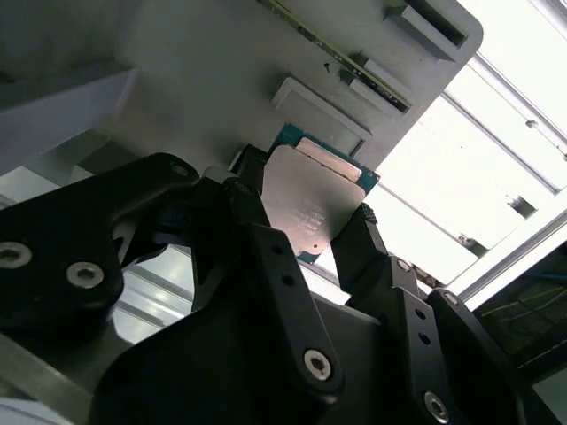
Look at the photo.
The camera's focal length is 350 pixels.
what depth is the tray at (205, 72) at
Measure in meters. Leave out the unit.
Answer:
0.186
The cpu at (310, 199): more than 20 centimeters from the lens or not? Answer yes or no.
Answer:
No.
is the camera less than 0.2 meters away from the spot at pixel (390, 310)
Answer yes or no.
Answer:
Yes.
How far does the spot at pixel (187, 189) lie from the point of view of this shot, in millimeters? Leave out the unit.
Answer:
107
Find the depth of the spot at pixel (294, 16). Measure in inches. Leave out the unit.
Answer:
6.4
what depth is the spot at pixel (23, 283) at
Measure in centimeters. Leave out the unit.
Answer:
5.7
